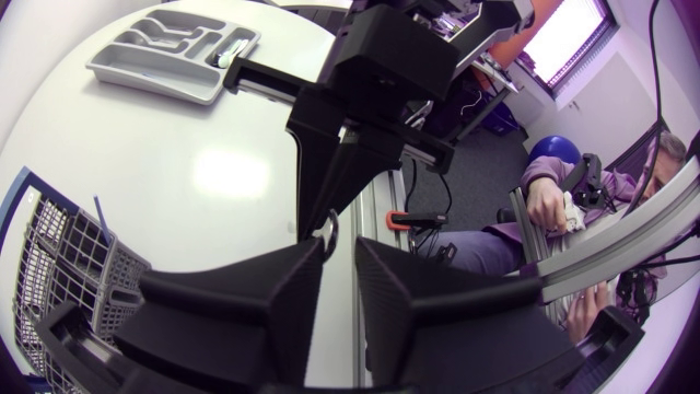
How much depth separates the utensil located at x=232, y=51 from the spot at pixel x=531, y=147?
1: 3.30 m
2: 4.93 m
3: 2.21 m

3

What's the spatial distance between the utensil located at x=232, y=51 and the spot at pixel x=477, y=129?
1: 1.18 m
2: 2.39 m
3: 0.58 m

2

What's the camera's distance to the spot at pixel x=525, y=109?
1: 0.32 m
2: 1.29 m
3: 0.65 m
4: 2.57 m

4

